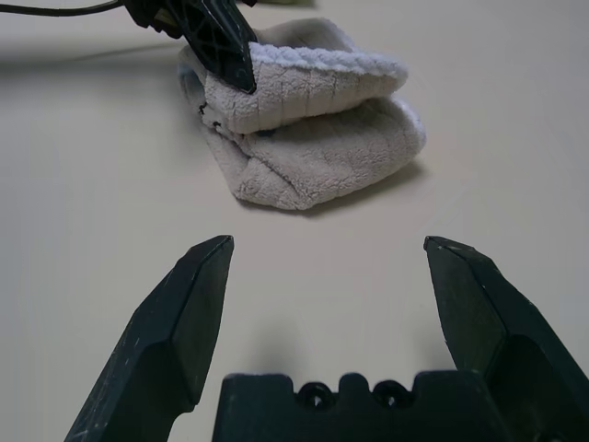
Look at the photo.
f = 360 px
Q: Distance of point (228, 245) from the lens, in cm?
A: around 11.6 centimeters
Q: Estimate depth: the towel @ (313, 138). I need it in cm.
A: around 21.8 centimeters
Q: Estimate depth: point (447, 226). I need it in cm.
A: around 21.6 centimeters
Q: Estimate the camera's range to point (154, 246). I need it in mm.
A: around 188 millimeters
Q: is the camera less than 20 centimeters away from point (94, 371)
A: yes
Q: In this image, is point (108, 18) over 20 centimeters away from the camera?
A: yes
